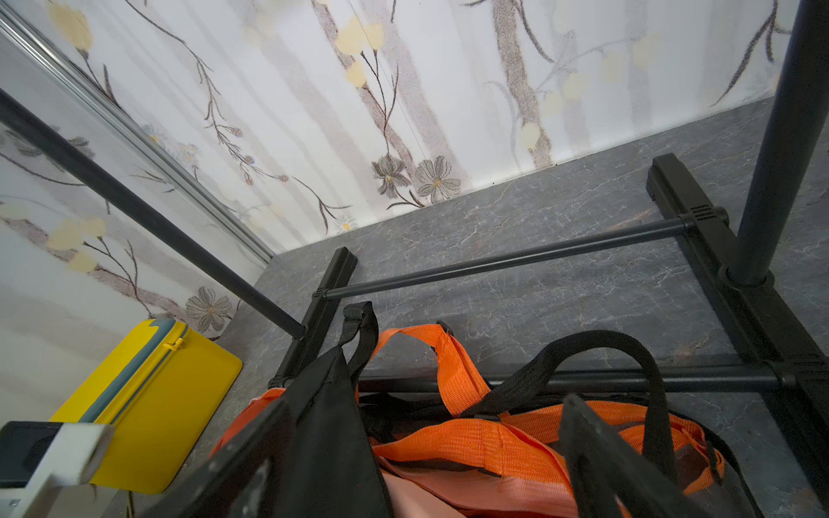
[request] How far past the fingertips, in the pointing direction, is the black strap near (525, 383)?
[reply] 13.2 centimeters
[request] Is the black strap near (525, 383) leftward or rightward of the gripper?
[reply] right
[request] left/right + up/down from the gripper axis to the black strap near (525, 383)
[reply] 9.7 centimeters to the right, 13.9 centimeters down
